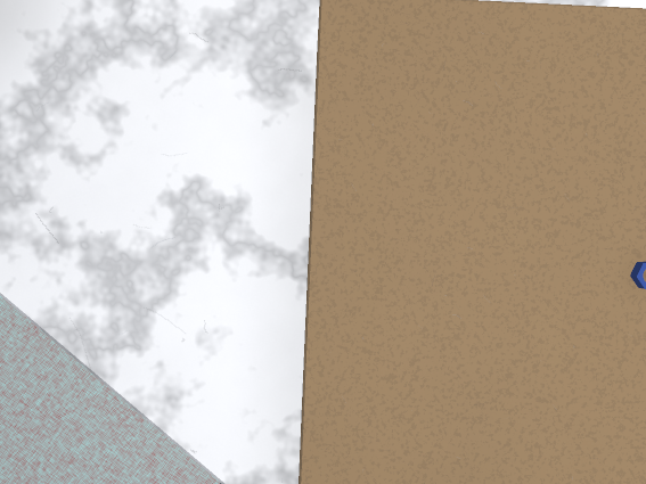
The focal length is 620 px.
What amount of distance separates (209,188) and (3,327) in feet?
3.674

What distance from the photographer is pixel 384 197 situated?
232mm

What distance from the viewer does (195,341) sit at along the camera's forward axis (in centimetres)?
31.6

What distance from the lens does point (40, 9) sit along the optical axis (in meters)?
0.308

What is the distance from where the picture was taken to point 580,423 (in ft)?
0.777

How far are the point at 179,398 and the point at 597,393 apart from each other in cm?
19.6

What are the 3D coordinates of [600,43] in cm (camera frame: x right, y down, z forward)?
(10.3, -7.3, 23.1)

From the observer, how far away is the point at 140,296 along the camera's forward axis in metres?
0.315

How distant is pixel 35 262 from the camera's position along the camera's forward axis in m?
0.313

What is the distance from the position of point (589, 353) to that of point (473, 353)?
0.044 metres

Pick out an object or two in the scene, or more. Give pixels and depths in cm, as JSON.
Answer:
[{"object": "box", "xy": [492, 260], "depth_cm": 23.4}]

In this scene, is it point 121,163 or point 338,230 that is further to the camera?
point 121,163

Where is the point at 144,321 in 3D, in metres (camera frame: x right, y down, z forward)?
(-0.091, 0.041, 0.315)

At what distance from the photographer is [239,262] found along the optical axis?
31.5cm

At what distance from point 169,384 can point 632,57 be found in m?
0.254

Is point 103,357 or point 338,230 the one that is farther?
point 103,357

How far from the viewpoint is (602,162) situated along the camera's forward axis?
23.3 centimetres
